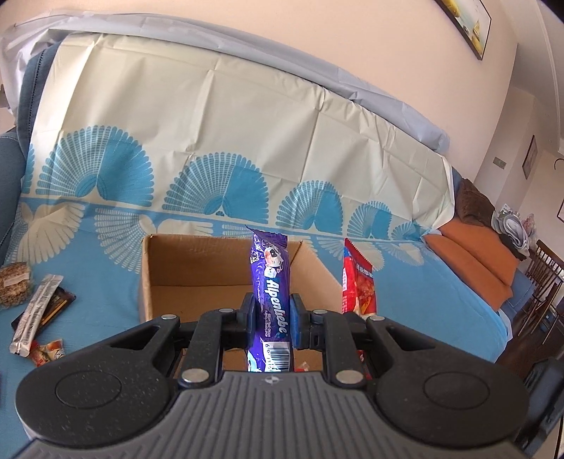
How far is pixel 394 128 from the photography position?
2.770 ft

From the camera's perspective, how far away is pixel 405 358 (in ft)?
0.21

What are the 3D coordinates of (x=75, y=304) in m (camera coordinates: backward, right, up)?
(-0.310, -0.308, -0.105)

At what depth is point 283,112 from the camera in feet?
2.06

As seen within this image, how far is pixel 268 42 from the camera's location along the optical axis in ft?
2.03

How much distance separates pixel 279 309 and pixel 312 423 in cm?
8.7

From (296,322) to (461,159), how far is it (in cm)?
176.7

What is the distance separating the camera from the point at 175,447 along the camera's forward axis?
3.6 centimetres

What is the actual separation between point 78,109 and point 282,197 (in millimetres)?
551

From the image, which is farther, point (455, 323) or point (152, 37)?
point (455, 323)

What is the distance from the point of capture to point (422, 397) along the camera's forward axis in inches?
1.88

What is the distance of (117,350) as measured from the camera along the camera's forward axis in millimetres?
64

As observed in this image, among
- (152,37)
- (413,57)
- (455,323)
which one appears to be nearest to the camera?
(152,37)

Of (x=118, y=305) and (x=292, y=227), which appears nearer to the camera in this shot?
(x=118, y=305)

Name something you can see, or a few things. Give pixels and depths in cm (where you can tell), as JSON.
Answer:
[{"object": "dark flat pack", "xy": [56, 307], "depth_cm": 27.2}, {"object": "brown cake pack", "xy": [14, 285]}, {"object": "red snack bag", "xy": [358, 282], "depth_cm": 24.0}, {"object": "open cardboard box", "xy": [197, 268], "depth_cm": 40.4}, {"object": "purple Alpenliebe candy pack", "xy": [269, 282], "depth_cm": 13.7}, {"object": "silver stick pack", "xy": [35, 314]}]

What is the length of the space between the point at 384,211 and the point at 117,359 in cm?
101.2

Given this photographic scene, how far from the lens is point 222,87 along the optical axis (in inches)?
21.00

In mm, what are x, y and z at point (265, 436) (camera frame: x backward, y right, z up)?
(-42, -2, -40)
